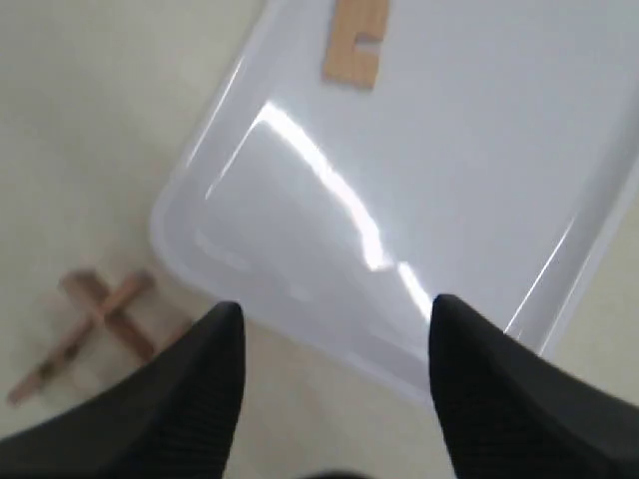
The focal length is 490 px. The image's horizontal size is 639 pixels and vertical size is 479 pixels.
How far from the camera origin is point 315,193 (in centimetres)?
24.1

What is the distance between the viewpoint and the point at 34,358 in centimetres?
22.9

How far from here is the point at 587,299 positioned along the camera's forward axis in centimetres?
24.9

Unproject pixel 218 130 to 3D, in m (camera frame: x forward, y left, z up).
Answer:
(0.240, 0.049, 0.044)

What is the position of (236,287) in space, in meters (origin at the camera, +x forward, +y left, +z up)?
(0.232, 0.039, -0.032)

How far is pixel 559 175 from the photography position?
0.251 meters

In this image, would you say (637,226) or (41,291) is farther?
(637,226)

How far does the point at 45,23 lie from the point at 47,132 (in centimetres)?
5.3

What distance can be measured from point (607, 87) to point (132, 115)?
0.785ft

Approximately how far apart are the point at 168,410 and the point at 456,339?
0.186 ft

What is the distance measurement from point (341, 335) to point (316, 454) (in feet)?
0.191

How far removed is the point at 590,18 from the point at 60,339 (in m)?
0.307

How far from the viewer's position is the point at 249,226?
0.238 meters

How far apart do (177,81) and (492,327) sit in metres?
0.197

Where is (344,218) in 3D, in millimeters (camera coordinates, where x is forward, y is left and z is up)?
(242, -13, 1)

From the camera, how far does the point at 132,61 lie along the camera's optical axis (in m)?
0.240

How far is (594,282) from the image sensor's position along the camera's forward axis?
0.250m

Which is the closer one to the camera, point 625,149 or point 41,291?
point 41,291

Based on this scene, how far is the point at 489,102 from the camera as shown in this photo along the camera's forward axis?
0.822 ft

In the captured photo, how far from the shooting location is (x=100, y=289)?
0.762 ft

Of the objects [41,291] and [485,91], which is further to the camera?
[485,91]
